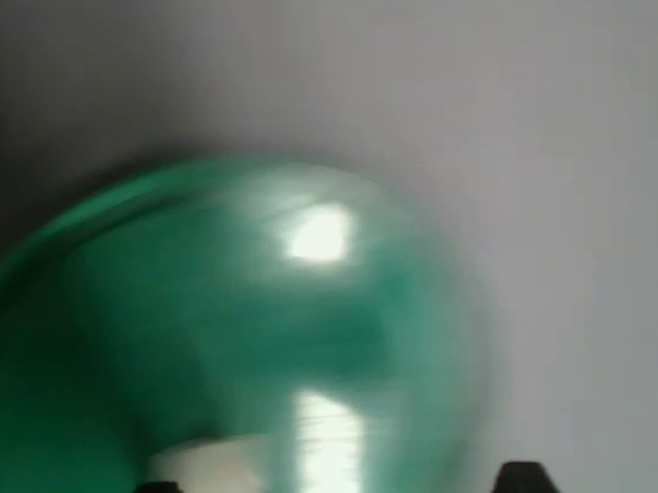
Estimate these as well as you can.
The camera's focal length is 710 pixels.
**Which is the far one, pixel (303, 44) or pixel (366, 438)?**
Pixel (366, 438)

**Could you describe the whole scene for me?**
A glossy green rounded object fills the lower left, with bright light reflections on its surface and a whitish patch near the bottom. The plain grey background gets darker toward the upper left. Two small dark tips, likely the gripper's, poke in at the bottom, and the whole view is blurred.

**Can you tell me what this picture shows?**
It is a blurry close-up of a shiny green object with a curved rim, resting against a plain grey surface, with dark gripper tips at the bottom edge.

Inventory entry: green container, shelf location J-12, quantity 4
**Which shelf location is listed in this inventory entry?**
The listed shelf location is J-12.

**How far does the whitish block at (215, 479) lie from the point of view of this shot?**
Approx. 14.4 centimeters

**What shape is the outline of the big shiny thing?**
Its outline is rounded.

